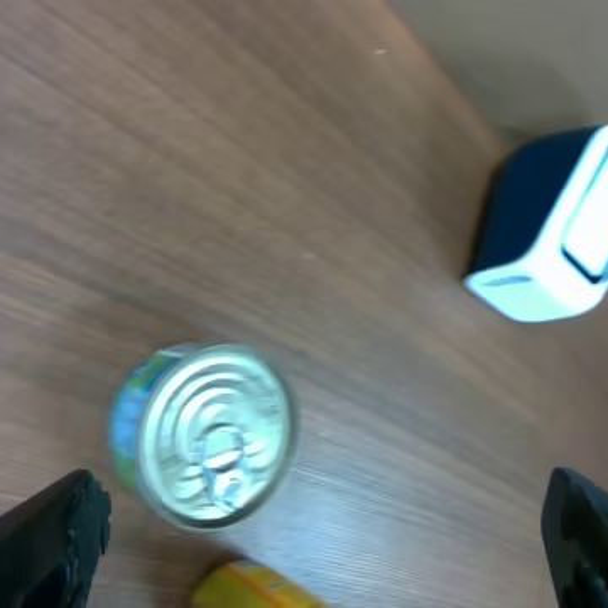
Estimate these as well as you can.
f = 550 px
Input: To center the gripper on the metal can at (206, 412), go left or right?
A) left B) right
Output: A) left
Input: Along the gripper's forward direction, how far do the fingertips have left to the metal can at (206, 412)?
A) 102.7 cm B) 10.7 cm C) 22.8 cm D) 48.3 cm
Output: B) 10.7 cm
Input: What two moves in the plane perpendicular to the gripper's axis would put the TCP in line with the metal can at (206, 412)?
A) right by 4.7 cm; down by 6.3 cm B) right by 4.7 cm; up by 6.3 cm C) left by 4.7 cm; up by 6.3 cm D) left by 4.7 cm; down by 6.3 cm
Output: D) left by 4.7 cm; down by 6.3 cm
